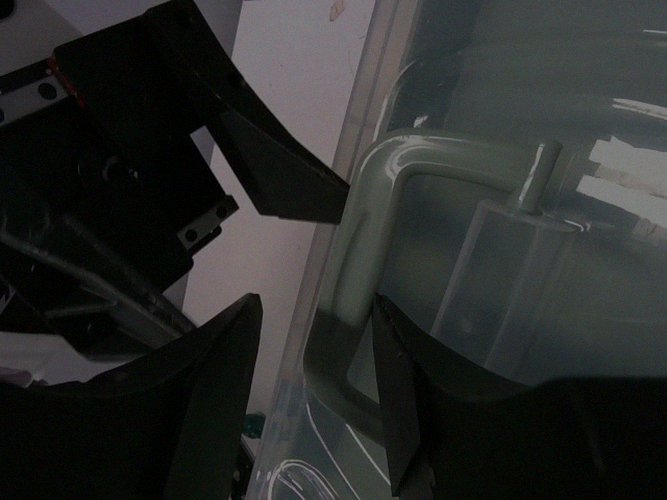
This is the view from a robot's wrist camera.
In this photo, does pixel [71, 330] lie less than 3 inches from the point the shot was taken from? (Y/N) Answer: N.
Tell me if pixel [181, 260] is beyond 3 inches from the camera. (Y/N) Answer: Y.
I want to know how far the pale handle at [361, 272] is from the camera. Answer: Approx. 5.6 inches.
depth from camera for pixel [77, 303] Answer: Approx. 5.8 inches.
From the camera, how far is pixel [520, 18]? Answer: Approx. 7.6 inches.
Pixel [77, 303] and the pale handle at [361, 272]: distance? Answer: Approx. 4.0 inches.
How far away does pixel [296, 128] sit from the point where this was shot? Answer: Approx. 22.1 inches.
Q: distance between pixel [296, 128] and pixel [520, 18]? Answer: Approx. 15.7 inches.
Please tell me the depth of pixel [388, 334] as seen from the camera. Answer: Approx. 4.3 inches.
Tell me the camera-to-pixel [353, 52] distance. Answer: Approx. 18.8 inches.
